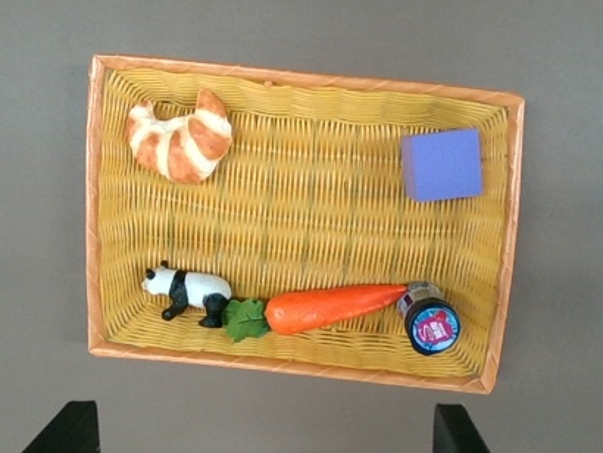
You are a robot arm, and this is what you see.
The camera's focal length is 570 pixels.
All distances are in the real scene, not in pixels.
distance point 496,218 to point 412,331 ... 0.133m
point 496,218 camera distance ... 0.533m
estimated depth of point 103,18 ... 0.566m
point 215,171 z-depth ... 0.582m
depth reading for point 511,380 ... 0.607m
